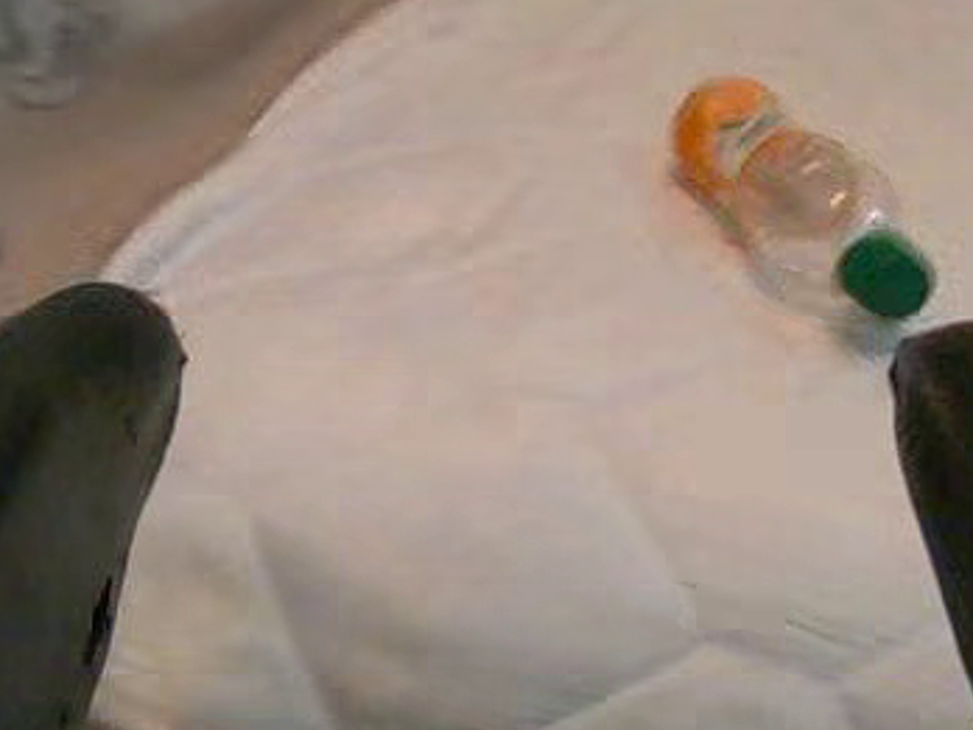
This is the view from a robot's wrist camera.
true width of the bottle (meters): 0.062
